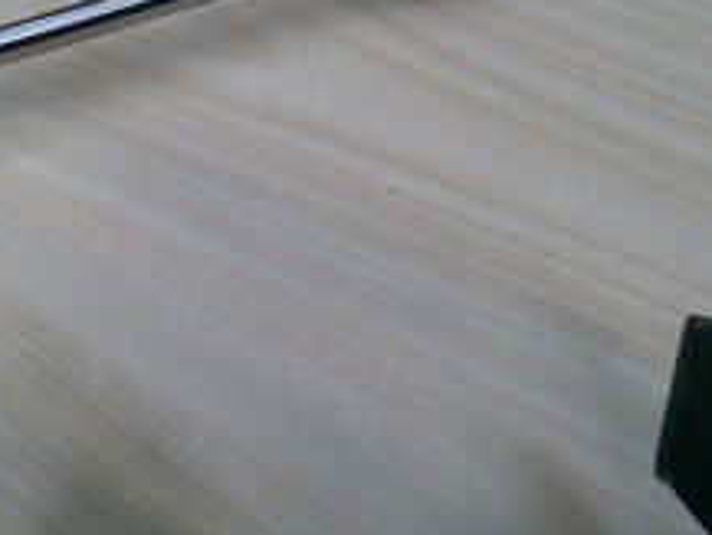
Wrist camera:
Verify: pixel (674, 260) has smaller depth from the camera than pixel (516, 497). Return a boolean.
Answer:
False
Tell me the distance from the camera to the steel spoon located at (41, 24).
Answer:
It's about 13.4 centimeters away.
distance from camera to pixel (595, 408)?
Answer:
It's roughly 12.0 centimeters from the lens.
Could you tell me how far apart pixel (556, 4) and pixel (77, 336) really are?
Answer:
Around 12.9 centimeters, point to point.
Compute the depth difference, pixel (556, 4) minus pixel (77, 336).
Answer:
By about 5.6 centimeters.
depth of pixel (434, 388)
Answer:
Somewhere near 11.9 centimeters.
What depth does the camera see pixel (283, 73) at?
Answer:
Estimated at 15.2 centimeters.
